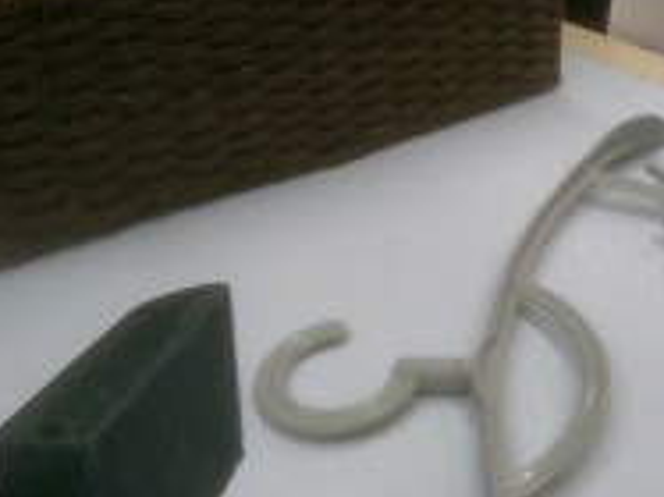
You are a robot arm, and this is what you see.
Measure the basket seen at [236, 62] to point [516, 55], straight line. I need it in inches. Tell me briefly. Roughly 7.7 inches in a straight line.
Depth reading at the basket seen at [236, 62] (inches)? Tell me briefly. Approximately 15.8 inches.
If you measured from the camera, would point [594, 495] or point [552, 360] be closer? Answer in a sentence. Point [594, 495] is closer.
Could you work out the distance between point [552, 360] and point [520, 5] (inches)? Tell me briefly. ~10.6 inches
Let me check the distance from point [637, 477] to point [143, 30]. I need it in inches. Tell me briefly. ~11.3 inches
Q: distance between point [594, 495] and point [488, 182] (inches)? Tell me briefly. Straight line: 8.5 inches.
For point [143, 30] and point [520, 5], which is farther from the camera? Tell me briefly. Looks like point [520, 5].
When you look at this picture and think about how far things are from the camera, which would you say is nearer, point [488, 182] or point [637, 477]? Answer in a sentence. Point [637, 477] is closer.
